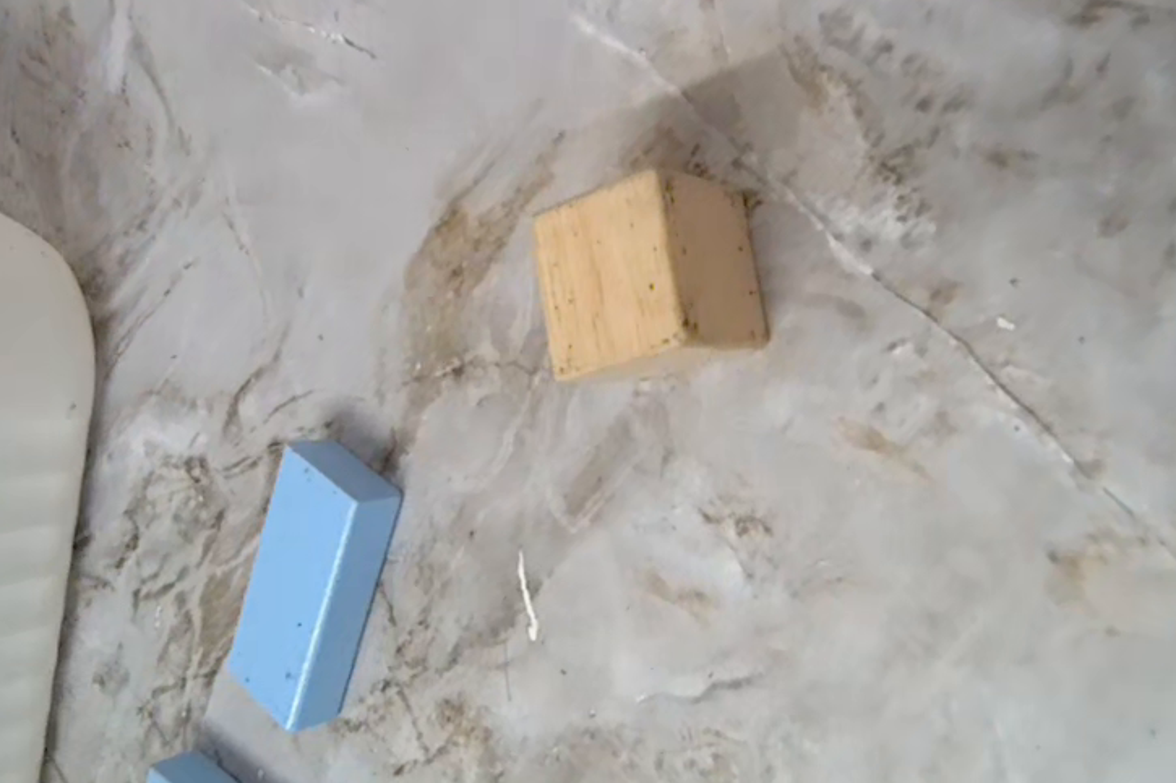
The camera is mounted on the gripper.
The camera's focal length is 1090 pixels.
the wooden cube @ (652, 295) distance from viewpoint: 7 inches
